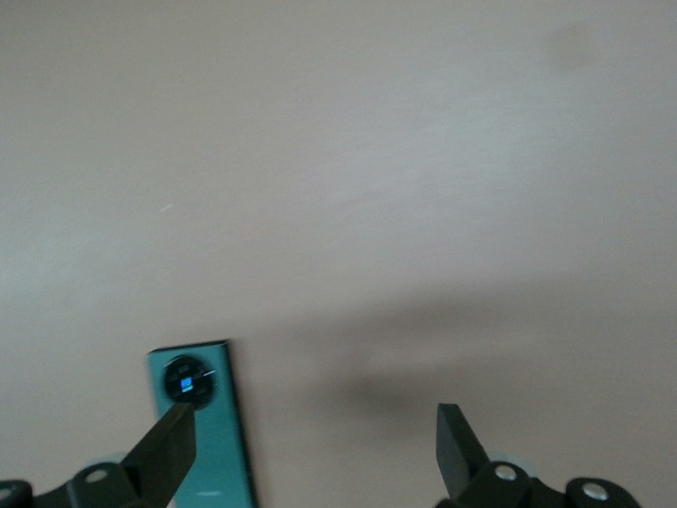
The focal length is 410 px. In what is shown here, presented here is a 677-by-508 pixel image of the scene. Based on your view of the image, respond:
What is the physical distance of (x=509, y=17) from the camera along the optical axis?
0.279 m

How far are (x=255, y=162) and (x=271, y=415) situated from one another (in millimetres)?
201

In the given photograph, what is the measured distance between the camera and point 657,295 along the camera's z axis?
0.273 meters

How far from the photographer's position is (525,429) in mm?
293

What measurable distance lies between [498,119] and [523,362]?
17.3 cm

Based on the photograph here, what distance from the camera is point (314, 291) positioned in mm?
316

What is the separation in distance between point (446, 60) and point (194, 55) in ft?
0.638

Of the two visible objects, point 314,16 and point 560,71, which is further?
point 314,16

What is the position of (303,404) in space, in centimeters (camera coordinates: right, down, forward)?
(-3.1, 11.5, 32.2)

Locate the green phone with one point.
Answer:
[203, 429]

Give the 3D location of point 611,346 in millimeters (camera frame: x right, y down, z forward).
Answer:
(186, 61, 280)

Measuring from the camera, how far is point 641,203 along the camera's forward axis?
0.272m

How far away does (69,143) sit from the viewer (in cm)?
34.5

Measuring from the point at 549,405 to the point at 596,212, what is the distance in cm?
13.9

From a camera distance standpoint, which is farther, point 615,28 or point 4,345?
point 4,345

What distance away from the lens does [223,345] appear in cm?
32.4

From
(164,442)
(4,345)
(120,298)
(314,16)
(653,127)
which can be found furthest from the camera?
(4,345)

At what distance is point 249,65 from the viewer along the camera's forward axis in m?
0.313
